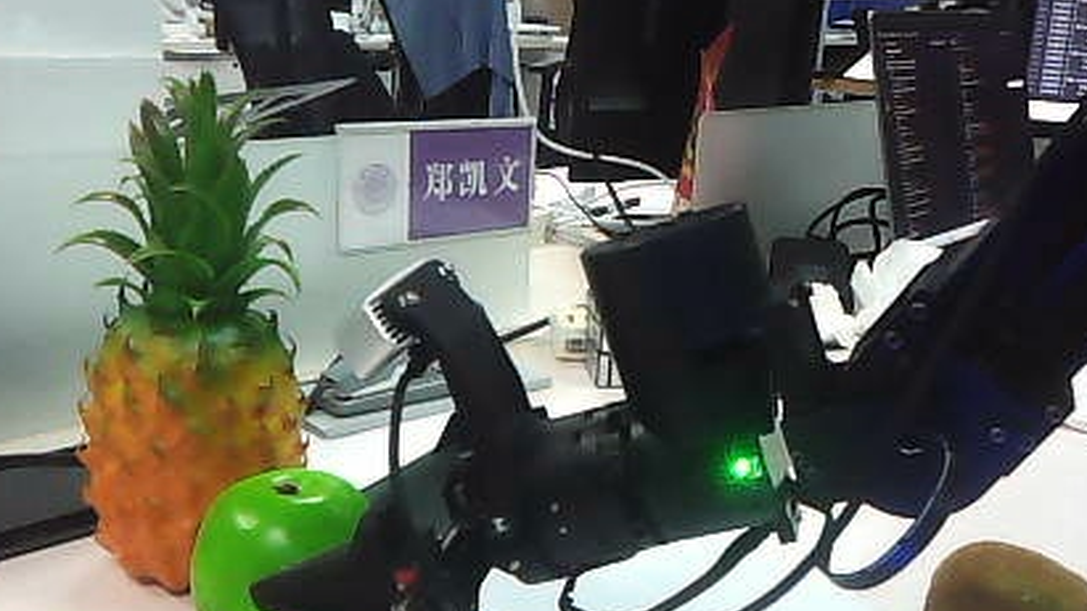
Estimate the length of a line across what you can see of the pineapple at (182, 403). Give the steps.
True size ≈ 22.2 cm
Edges: (177, 591), (193, 81)
Size in pixels = sqrt((193 - 177)^2 + (591 - 81)^2) = 510 px
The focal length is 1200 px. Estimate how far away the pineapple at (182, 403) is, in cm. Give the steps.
Depth = focal length * true size / size in pixels = 1200 * 22.2 / 510 = 52.2 cm
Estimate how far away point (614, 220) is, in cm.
128.2
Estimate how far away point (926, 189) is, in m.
1.028
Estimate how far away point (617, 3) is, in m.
1.179
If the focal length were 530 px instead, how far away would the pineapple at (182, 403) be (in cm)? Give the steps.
Depth = focal length * true size / size in pixels = 530 * 22.2 / 510 = 23.1 cm
